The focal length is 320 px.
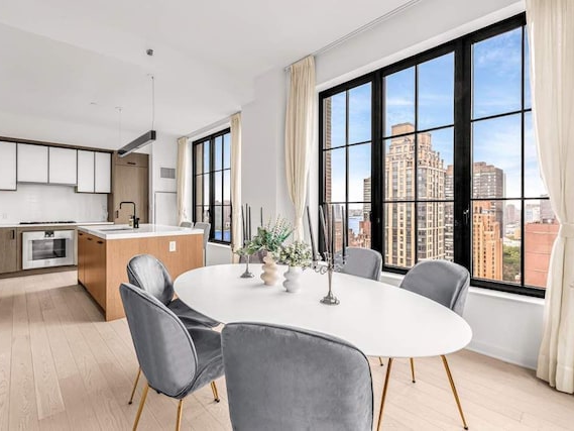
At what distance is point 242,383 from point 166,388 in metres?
0.57

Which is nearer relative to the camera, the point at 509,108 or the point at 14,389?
the point at 14,389

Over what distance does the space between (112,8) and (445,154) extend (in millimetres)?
3325

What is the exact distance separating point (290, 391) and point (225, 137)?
18.5 ft

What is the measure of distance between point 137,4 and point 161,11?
0.21 metres

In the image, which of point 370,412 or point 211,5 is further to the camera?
point 211,5

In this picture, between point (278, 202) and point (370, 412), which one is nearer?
point (370, 412)

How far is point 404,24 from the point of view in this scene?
2.92 m

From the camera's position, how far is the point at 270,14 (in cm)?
294

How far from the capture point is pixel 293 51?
11.9 ft

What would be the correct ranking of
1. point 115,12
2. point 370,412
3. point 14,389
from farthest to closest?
point 115,12, point 14,389, point 370,412

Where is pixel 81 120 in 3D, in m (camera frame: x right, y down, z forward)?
(-3.74, -1.72, 5.61)

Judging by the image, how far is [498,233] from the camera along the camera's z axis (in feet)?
8.58

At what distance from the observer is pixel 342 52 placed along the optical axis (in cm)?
344

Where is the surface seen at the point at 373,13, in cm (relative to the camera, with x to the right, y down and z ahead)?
(79, -185, 293)

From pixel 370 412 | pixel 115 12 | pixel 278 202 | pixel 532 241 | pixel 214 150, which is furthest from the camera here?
pixel 214 150

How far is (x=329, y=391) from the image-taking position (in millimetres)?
814

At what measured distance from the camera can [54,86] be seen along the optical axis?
4.12m

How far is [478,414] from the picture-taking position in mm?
1817

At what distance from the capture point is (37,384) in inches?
79.6

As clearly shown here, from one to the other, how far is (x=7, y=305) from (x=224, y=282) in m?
3.42

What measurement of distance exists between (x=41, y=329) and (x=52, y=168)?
3.99 meters

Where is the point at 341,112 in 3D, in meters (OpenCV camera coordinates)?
(0.64, -1.22, 3.76)
